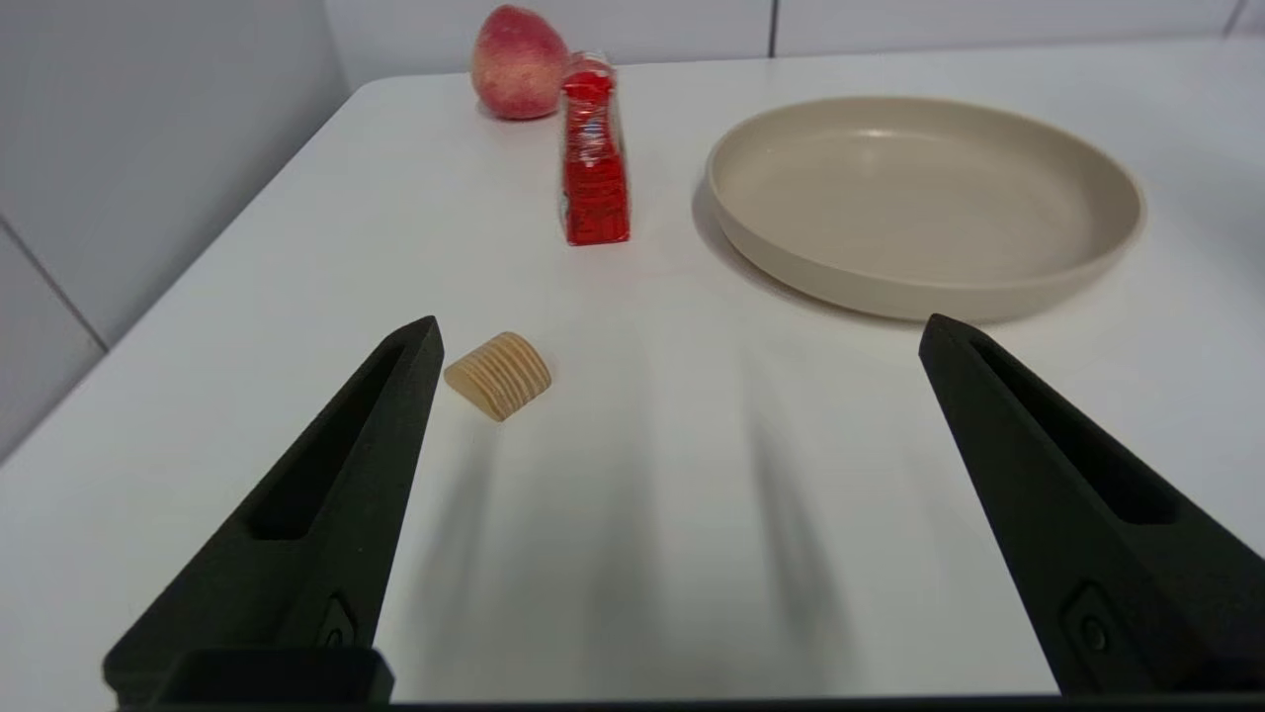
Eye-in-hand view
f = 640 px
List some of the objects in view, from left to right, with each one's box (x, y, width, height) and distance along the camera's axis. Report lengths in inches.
ridged wooden block: [444, 332, 107, 90], 10.1 in
pink peach: [470, 5, 98, 115], 17.8 in
red candy package: [561, 52, 69, 193], 12.9 in
beige oval tray: [707, 97, 437, 224], 14.2 in

